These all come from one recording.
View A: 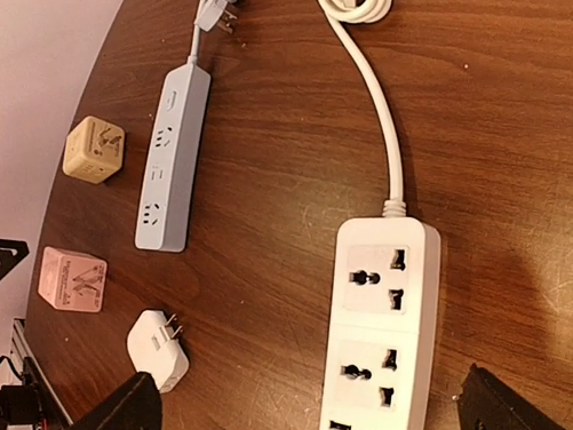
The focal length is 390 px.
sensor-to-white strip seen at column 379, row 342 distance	17.9cm.
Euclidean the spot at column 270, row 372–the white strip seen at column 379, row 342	10.1cm.
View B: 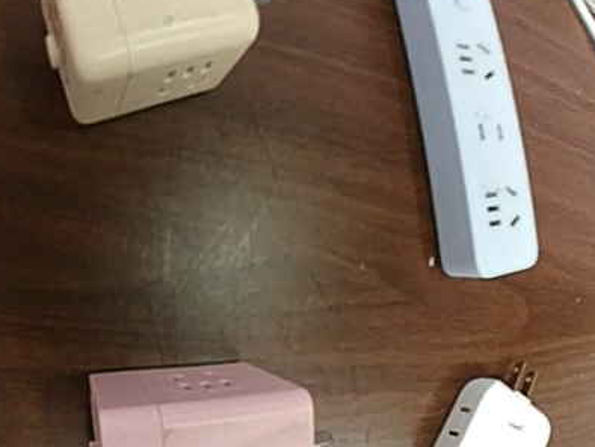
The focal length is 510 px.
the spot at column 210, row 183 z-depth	19.1cm.
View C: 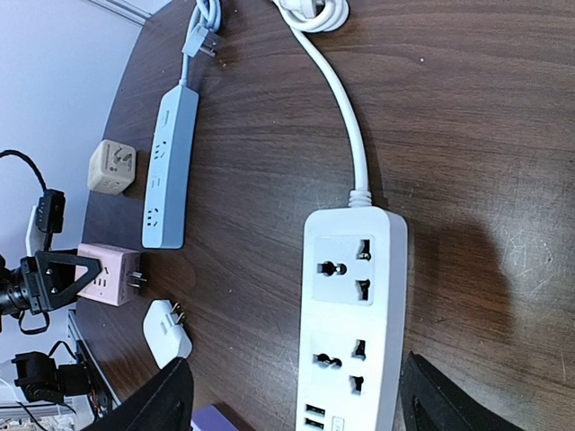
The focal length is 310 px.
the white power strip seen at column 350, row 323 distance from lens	13.8cm.
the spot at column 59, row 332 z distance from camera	55.8cm.
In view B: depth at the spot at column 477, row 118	21.6cm.
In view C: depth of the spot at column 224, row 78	28.9cm.
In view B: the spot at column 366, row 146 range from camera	22.2cm.
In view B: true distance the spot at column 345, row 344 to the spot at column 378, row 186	7.1cm.
